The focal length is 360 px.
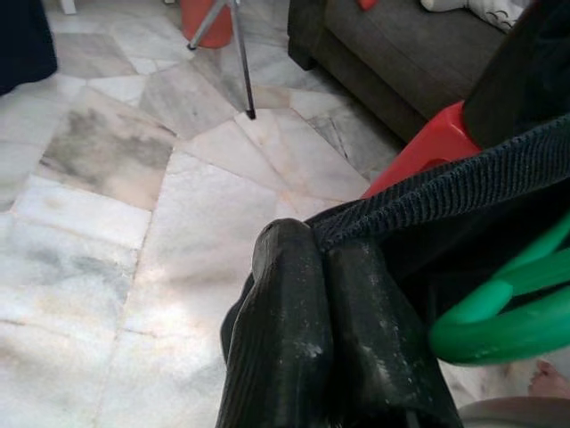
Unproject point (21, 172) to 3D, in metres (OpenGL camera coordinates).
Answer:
(-0.625, 0.097, -0.839)

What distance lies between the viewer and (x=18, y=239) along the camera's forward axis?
74.9 centimetres

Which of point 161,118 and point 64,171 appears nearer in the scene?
point 64,171

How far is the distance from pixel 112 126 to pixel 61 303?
0.501 m

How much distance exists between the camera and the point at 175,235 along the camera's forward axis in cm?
85.0

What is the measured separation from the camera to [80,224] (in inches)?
31.65

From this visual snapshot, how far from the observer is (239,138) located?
1.082 m

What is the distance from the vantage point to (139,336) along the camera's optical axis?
70.8 centimetres

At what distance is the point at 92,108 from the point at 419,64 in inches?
36.33

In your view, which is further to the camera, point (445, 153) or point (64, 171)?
point (64, 171)

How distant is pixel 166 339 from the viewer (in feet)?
2.359

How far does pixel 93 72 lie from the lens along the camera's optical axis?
1.080 m

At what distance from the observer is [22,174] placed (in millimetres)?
837

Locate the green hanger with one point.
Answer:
(499, 320)

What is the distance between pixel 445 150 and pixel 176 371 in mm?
679

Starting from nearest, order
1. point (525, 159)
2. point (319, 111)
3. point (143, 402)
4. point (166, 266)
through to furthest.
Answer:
point (525, 159), point (143, 402), point (166, 266), point (319, 111)

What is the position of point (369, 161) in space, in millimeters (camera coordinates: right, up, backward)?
(266, 170, -1180)

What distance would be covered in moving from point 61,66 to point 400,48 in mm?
999
